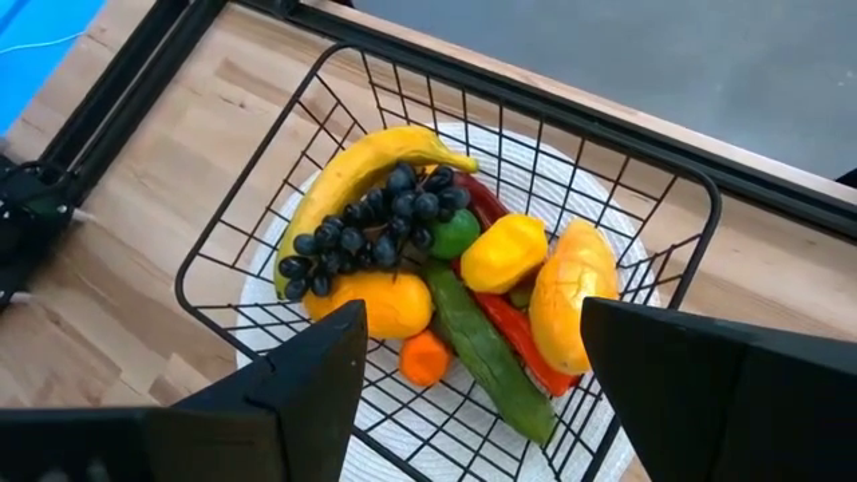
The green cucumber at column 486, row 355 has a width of 4 cm.
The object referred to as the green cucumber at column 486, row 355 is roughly 16 cm long.
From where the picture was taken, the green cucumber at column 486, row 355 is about 32 cm away.
